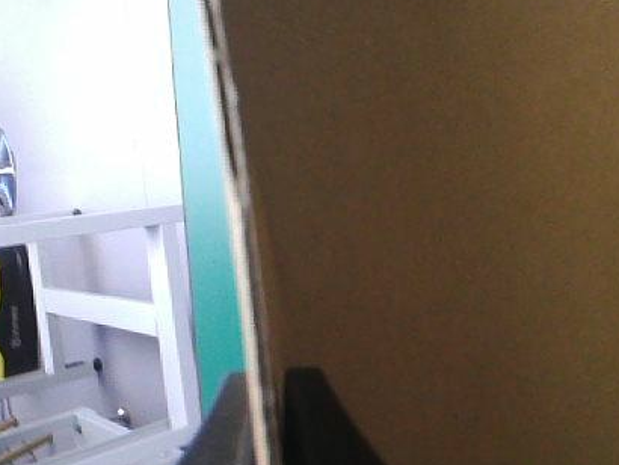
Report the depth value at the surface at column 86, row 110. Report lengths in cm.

217.7

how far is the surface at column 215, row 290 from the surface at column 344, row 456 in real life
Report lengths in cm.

40.8

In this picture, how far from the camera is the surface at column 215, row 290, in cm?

49.1

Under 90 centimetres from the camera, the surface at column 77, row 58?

No

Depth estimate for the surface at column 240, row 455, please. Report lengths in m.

0.089

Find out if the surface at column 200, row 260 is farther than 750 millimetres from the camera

No

